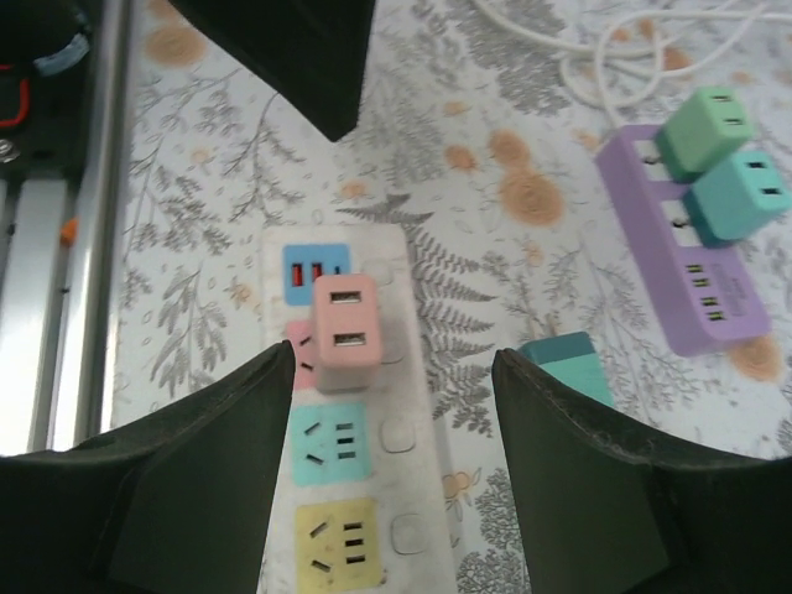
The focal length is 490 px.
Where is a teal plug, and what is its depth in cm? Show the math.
Pixel: (740, 194)
Endpoints: (715, 167), (754, 230)
Apparent span = √((754 − 715)² + (230 − 167)²) = 74 px
Real span ≈ 4.3 cm
Depth = focal length × real span ÷ apparent span = 490 × 4.3 ÷ 74 = 28.5 cm
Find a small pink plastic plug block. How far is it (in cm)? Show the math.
Pixel: (344, 314)
Endpoints: (312, 332), (380, 332)
Apparent span = 380 − 312 = 68 px
Real span ≈ 2.7 cm
Depth = focal length × real span ÷ apparent span = 490 × 2.7 ÷ 68 = 19.5 cm
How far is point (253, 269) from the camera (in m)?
0.276
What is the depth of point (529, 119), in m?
0.363
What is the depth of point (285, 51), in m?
0.148
